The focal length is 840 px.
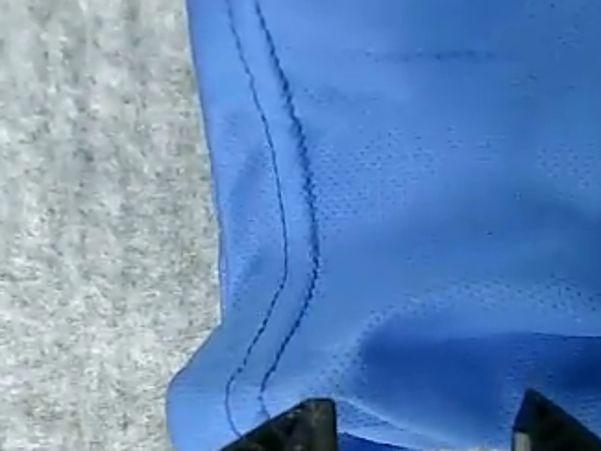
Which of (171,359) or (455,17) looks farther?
(171,359)

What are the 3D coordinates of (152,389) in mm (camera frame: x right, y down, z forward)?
(-35, 39, 203)

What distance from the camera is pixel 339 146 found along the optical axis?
15.6 cm

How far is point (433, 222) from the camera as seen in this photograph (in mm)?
157

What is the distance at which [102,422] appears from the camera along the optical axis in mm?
210

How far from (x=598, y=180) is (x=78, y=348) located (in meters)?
0.122

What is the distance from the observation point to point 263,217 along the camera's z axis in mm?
162

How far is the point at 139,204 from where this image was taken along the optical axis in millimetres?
181

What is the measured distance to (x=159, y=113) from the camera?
0.171 m

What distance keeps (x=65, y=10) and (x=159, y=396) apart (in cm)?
9.1

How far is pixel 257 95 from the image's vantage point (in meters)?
0.154

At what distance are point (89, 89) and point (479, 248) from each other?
3.22 inches

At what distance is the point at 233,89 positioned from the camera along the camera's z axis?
0.507 ft

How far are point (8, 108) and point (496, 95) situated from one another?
9.5 centimetres

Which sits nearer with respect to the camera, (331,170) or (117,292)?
(331,170)

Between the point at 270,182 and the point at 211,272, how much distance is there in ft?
0.117

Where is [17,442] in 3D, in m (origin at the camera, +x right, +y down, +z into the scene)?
(-0.071, 0.055, 0.215)

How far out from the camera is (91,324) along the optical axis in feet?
0.644

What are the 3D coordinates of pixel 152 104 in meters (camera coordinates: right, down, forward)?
(-0.029, -0.024, 0.171)

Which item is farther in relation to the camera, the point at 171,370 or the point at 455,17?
the point at 171,370

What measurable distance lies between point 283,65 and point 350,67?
0.47 inches
